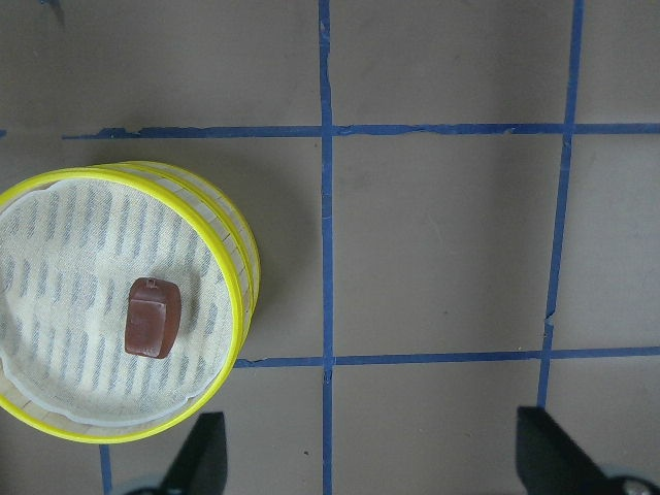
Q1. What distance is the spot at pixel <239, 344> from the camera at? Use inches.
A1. About 14.8 inches.

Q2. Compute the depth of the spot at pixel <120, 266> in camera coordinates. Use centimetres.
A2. About 39.0 centimetres.

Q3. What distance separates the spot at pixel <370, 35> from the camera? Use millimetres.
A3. About 440 millimetres.

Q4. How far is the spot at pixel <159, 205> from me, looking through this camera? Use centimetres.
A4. About 38.0 centimetres.

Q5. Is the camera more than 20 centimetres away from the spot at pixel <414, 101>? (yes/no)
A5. Yes.

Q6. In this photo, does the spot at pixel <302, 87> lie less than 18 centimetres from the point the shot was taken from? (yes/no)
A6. No.

